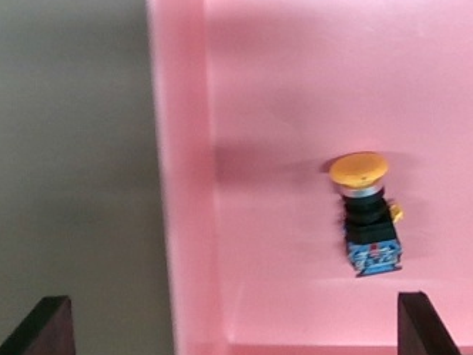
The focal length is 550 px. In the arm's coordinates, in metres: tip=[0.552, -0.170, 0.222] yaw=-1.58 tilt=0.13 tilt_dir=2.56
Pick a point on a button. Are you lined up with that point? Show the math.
Button: pixel (365, 213)
Where the gripper would land: (275, 117)
Error right in the picture ≈ 0.062 m
Error up in the picture ≈ -0.058 m
Picture right, in the arm's axes = (cos(yaw), sin(yaw)) = (cos(-1.58), sin(-1.58)) = (-0.009, -1.000)
Picture up, in the arm's axes = (-sin(yaw), cos(yaw)) = (1.000, -0.009)
Move = error right * picture right + error up * picture up = 0.062 * (-0.009, -1.000) + (-0.058) * (1.000, -0.009) = (-0.059, -0.061) m
New position = tip + move = (0.552, -0.170) + (-0.059, -0.061) = (0.493, -0.231) m
Length of the move = sqrt((-0.059)^2 + (-0.061)^2) = 0.085 m
Lined up (within 0.02 m)? 0.085 >= 0.02, so no
